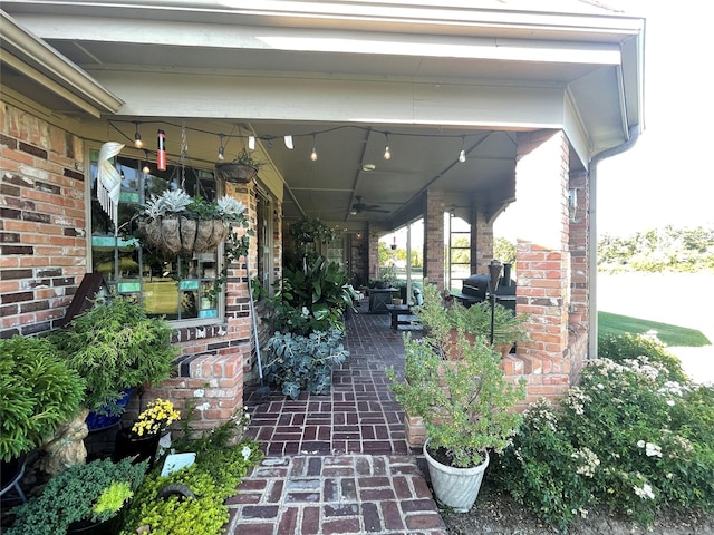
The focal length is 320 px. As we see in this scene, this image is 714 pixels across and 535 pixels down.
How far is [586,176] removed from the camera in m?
3.73

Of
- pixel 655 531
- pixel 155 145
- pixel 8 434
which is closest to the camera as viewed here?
pixel 8 434

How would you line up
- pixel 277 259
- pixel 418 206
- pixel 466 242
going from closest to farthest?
1. pixel 277 259
2. pixel 418 206
3. pixel 466 242

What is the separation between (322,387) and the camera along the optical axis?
3.05m

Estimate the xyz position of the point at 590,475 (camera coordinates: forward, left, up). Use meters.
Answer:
(1.72, -1.28, -1.14)

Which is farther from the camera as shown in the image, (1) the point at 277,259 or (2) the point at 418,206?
(2) the point at 418,206

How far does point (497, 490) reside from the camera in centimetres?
190

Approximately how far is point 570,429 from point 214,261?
3101 mm

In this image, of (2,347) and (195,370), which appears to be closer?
(2,347)

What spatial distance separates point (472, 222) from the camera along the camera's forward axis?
6.89 m

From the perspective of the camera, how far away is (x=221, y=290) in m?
2.94

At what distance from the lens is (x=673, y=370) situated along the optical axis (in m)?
3.56

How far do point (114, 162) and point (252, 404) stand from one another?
2298 millimetres

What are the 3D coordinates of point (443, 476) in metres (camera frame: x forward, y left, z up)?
(1.72, -0.47, -1.14)

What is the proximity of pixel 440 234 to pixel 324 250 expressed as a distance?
562 centimetres

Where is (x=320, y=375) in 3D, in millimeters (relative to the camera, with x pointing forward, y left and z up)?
(3090, 356, -1056)

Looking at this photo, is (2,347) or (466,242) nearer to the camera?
(2,347)

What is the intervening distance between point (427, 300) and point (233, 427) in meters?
1.61

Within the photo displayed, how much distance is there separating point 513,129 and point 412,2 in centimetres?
114

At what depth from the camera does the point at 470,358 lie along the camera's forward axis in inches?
70.7

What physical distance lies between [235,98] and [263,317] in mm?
2379

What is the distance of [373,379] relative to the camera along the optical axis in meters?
3.42

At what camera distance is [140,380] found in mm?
1771
